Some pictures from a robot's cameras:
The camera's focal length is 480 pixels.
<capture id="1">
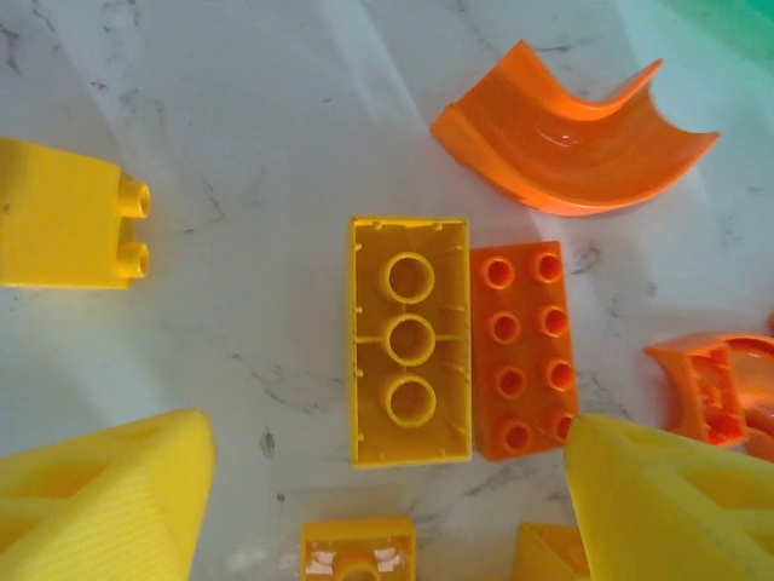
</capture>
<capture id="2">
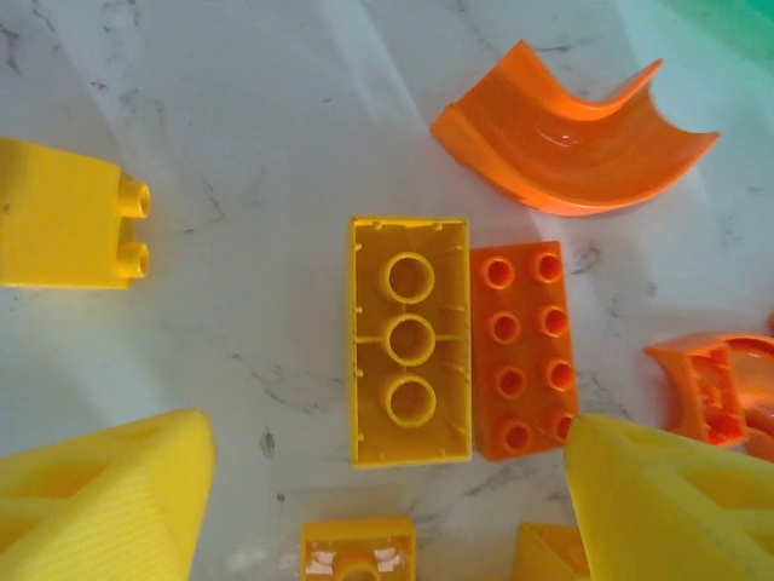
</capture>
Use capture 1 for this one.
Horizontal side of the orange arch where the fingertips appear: left
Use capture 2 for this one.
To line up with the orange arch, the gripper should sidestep right.
